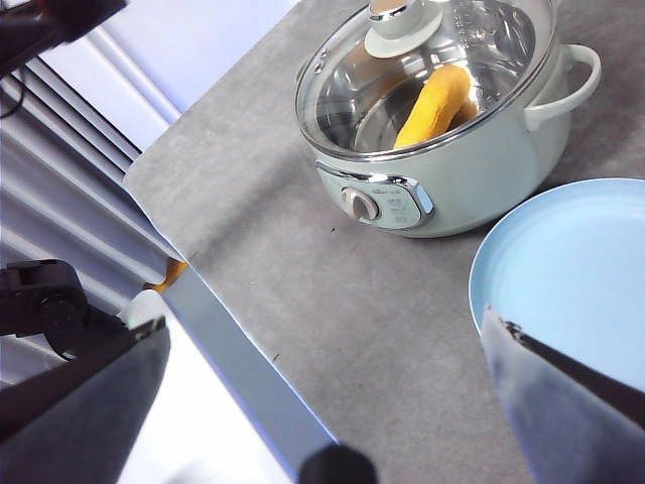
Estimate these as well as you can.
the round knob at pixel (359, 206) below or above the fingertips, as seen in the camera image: above
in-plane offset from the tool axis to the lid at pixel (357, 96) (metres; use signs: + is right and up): [0.030, 0.040]
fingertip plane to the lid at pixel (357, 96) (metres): 0.400
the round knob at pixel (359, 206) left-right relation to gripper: right
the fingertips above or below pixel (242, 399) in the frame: above
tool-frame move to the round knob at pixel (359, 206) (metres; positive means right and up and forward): [0.027, -0.047, 0.278]
